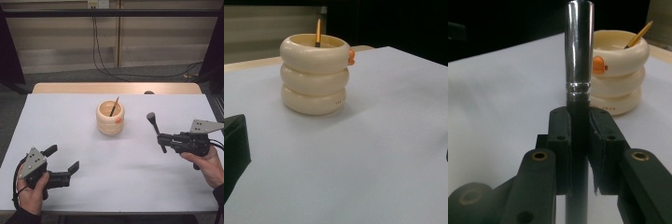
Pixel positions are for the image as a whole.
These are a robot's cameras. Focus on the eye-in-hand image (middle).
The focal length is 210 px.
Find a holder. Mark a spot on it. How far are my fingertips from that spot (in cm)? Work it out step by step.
Where the fingertips would meet: at (344, 122), depth ≈ 11.4 cm
Holder: at (315, 74), depth ≈ 27.5 cm
Ahead = object depth − fingertip depth = 27.5 − 11.4 = 16.1 cm
Right of the fingertips ≈ -2.4 cm
Down from the fingertips ≈ -5.1 cm
Distance = √(ahead² + right² + down²) = √(16.1² + (-2.4)² + (-5.1)²) = 17.1 cm
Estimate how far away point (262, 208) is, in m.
0.18
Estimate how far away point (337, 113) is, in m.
0.32
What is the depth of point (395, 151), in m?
0.26
